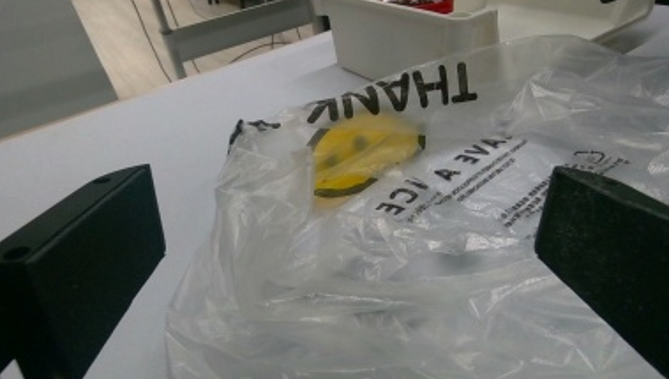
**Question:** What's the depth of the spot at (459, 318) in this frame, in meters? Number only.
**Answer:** 0.173

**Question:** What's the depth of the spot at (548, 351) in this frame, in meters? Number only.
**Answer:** 0.159

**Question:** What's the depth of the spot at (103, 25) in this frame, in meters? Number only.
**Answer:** 2.858

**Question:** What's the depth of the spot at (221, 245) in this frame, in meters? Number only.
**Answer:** 0.171

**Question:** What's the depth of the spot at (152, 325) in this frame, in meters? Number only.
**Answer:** 0.191

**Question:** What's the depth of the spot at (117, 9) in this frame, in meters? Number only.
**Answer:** 3.183

